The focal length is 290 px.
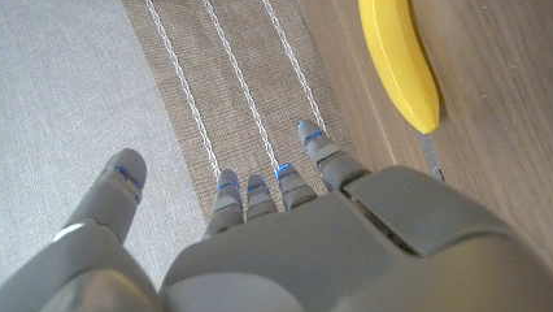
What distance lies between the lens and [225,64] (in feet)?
1.851

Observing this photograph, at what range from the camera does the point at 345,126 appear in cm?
55.3

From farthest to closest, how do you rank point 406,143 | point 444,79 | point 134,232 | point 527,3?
point 134,232 > point 406,143 > point 444,79 > point 527,3

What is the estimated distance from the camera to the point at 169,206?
544 millimetres

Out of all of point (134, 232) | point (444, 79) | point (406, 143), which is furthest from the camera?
point (134, 232)

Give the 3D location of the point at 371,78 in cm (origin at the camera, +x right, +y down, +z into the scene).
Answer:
(11.7, -9.0, 37.2)

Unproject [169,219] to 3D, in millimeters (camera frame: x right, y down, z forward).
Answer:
(-206, 109, 542)

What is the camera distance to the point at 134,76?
0.567m

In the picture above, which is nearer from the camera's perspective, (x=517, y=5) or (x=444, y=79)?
(x=517, y=5)

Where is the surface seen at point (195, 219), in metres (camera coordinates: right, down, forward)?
(-0.155, 0.108, 0.541)

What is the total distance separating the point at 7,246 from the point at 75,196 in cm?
16.5

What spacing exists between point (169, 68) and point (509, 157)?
0.543 meters

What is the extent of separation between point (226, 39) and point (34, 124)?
1.428 ft

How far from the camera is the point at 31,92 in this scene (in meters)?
0.571

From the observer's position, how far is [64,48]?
57.7cm

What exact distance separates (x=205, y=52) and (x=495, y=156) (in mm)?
497

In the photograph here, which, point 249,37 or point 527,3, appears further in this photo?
point 249,37

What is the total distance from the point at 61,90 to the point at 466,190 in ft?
2.306

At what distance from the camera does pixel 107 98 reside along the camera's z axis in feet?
1.854

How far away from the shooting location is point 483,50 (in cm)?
18.8

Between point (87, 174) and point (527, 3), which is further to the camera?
point (87, 174)

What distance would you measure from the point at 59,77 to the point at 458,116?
70.1cm

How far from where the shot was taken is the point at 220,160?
0.548 metres
